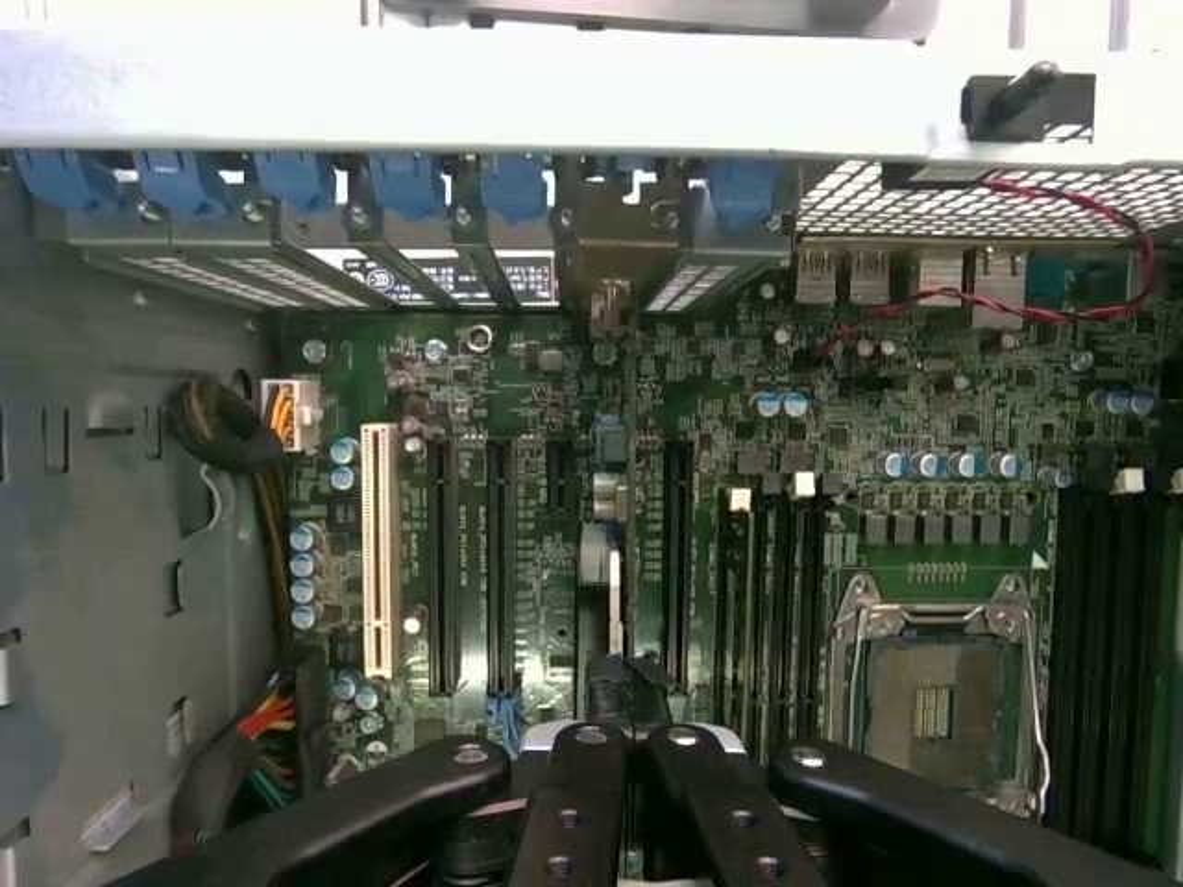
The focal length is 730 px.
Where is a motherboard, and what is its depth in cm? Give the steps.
Location: (786, 512)
Endpoints: (291, 498), (1056, 545)
Span in the image = sqrt((1056 - 291)^2 + (545 - 498)^2) = 766 px
Actual span ≈ 27.5 cm
Depth = focal length * actual span / span in the image = 730 * 27.5 / 766 = 26.2 cm
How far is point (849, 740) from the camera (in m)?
0.263
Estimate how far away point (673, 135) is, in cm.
10.2
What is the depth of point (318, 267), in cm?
17.2
